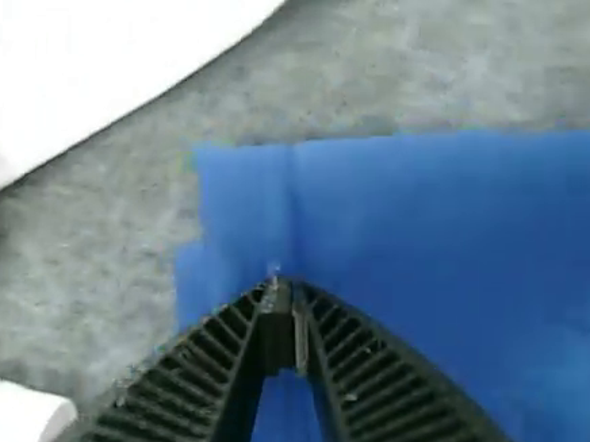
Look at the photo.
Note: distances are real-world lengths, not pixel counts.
Distance of the spot at pixel (269, 170) relative to the spot at pixel (202, 181)? No need to be exact. Answer: Around 2 cm.
What's the distance from my viewpoint to the spot at pixel (195, 439)? No need to be exact. Answer: Around 9 cm.
how far the spot at pixel (399, 206) from the spot at pixel (195, 439)
No need to be exact. Answer: Around 7 cm.
What depth does the camera see the spot at pixel (559, 349) at? No need to be exact. Answer: Around 13 cm.
the depth at the spot at pixel (269, 170)? No need to be exact. Answer: Around 13 cm.
At what distance from the camera does the spot at pixel (202, 181) appear? No need to be exact. Answer: Around 14 cm.
What's the distance from my viewpoint to the spot at pixel (14, 64)? No need to be exact. Answer: Around 14 cm.
